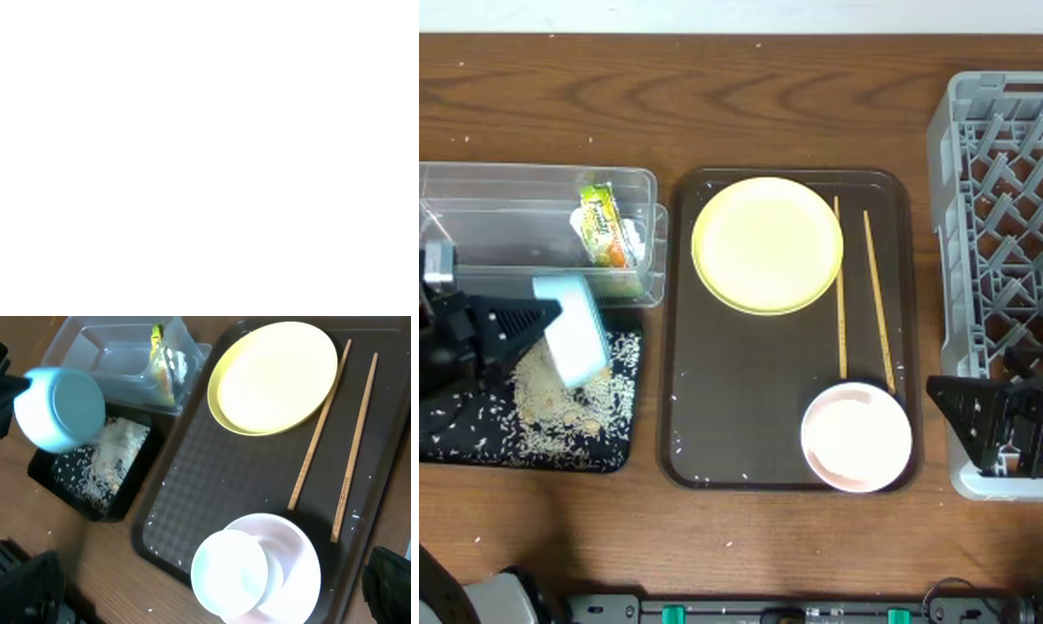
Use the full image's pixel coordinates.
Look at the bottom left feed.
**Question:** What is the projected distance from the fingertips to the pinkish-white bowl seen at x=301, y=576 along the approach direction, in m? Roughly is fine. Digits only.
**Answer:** 0.15

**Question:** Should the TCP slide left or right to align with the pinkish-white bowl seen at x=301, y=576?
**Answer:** right

